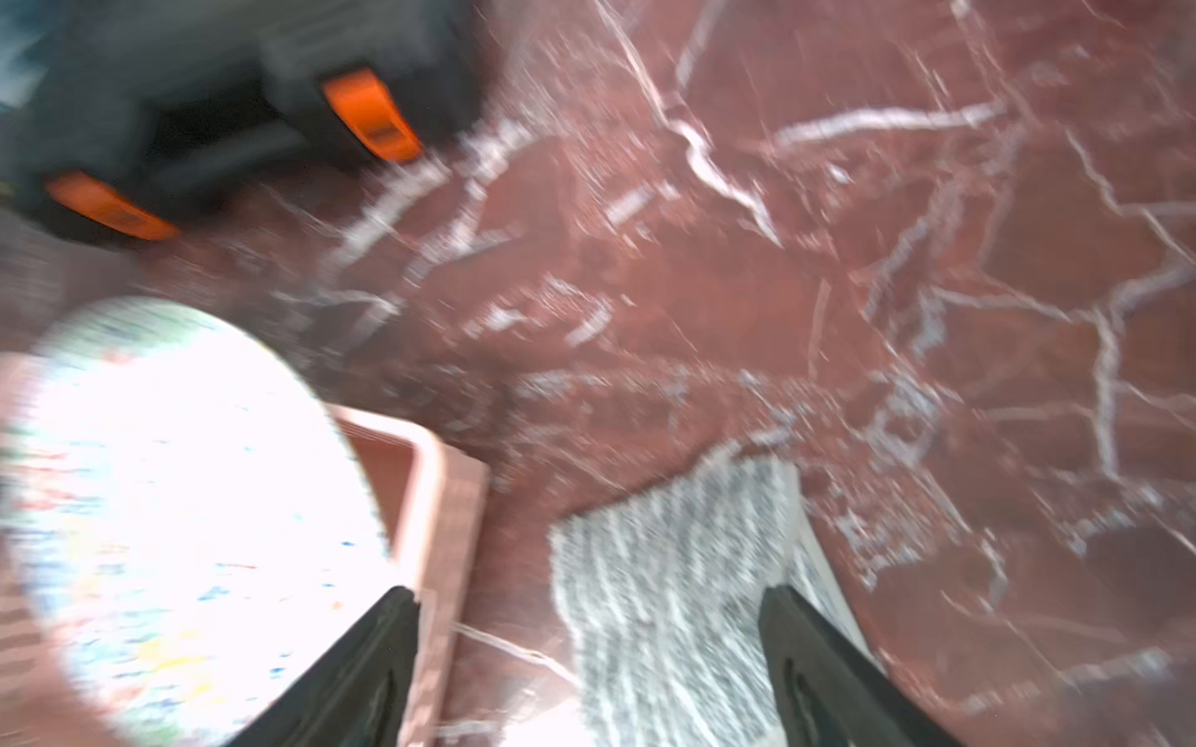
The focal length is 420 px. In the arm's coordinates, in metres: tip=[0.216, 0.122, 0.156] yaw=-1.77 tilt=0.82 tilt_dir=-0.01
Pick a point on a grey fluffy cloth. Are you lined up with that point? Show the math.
Grey fluffy cloth: at (666, 566)
Going straight down, the gripper lands at: (639, 563)
Error right in the picture ≈ 0.012 m
Error up in the picture ≈ -0.001 m
Picture right, in the arm's axes = (cos(yaw), sin(yaw)) = (cos(-1.77), sin(-1.77)) = (-0.198, -0.980)
Picture up, in the arm's axes = (-sin(yaw), cos(yaw)) = (0.980, -0.198)
Move = error right * picture right + error up * picture up = 0.012 * (-0.198, -0.980) + (-0.001) * (0.980, -0.198) = (-0.003, -0.012) m
Goal = tip + move = (0.216, 0.122) + (-0.003, -0.012) = (0.213, 0.110) m
Length of the move = sqrt((-0.003)^2 + (-0.012)^2) = 0.012 m
Lined up (within 0.02 m)? 0.012 < 0.02, so yes
